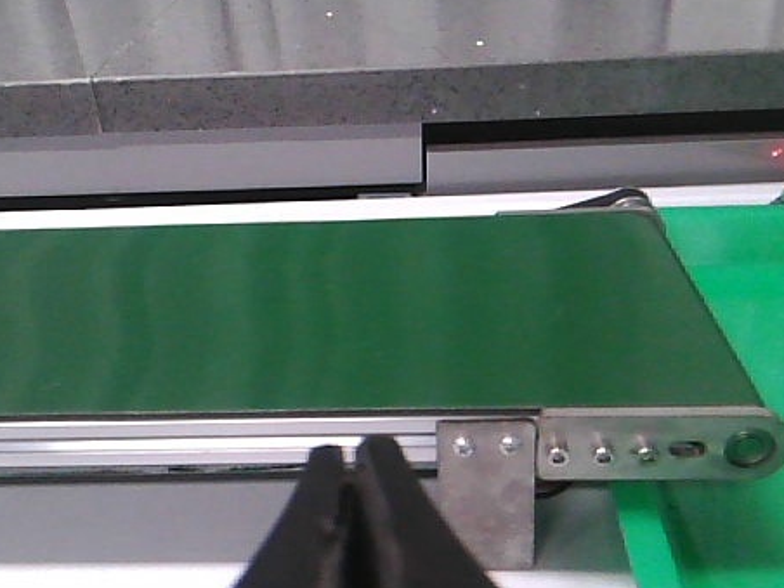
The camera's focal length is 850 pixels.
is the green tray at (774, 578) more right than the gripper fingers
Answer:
Yep.
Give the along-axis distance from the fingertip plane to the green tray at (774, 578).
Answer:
0.150m or so.
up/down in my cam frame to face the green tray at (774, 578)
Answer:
Down, in its own frame.
